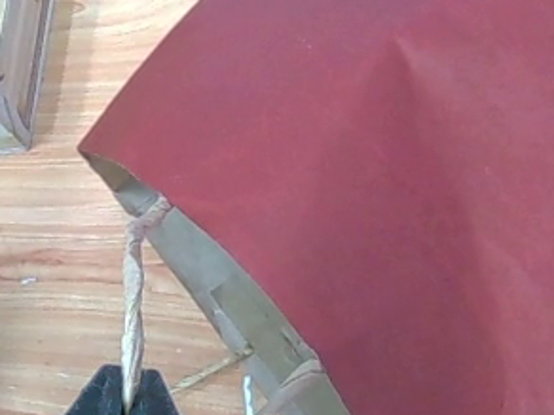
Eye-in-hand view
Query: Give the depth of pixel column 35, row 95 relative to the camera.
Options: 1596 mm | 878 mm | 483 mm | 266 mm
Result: 483 mm
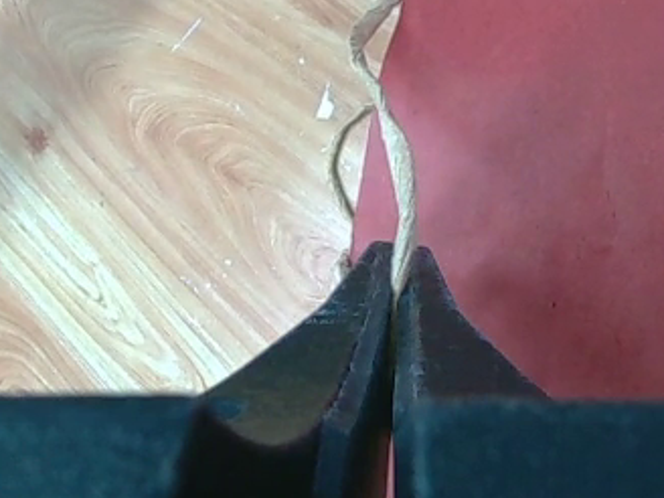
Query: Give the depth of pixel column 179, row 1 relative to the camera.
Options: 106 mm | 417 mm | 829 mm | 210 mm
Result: 417 mm
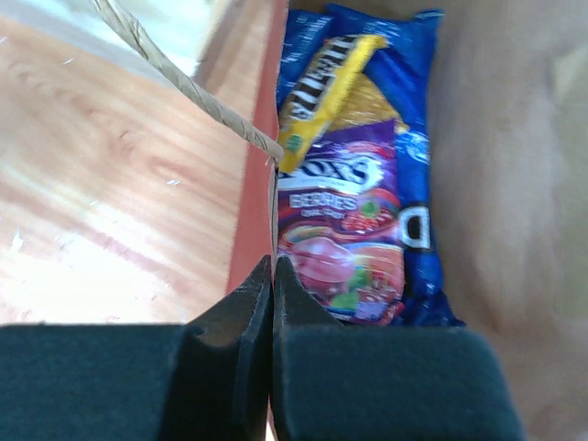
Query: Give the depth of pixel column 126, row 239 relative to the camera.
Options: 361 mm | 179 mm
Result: 361 mm
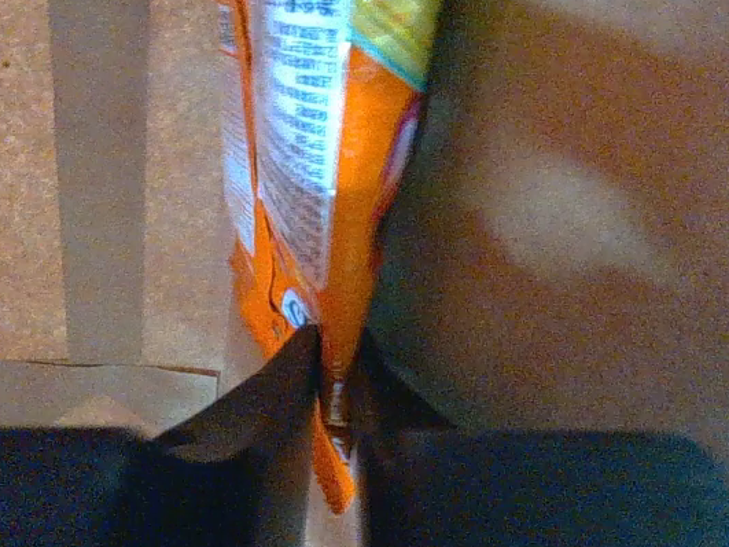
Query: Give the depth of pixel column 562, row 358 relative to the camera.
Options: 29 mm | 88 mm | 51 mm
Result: 88 mm
